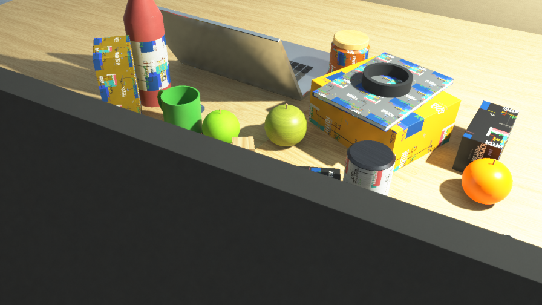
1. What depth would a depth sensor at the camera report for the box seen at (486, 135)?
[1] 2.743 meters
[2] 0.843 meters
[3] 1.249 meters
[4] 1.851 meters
2
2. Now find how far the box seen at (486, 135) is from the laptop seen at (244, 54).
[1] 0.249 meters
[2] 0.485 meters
2
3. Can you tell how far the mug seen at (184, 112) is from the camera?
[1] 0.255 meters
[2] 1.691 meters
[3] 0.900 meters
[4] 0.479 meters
3
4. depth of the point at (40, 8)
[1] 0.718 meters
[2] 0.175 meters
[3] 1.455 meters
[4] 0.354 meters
3
